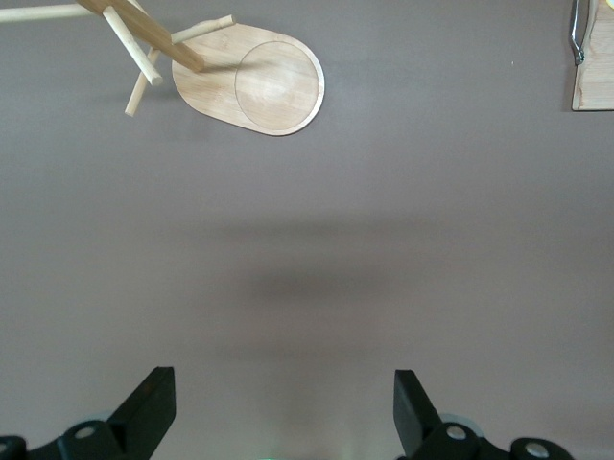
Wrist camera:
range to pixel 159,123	54.4 centimetres
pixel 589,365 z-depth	62.3 centimetres
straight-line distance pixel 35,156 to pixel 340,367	58.8 centimetres
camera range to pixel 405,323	61.2 centimetres
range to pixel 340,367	63.5 centimetres
